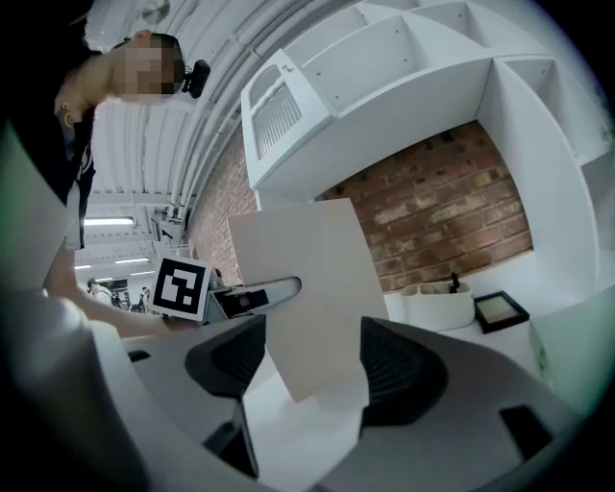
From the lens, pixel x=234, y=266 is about 120.5 cm away.
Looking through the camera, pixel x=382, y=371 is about 5.6 cm away.
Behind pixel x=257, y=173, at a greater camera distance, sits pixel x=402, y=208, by 6.8 cm.
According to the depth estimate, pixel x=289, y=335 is 18.9 cm from the camera.
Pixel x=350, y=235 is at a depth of 25.6 cm.
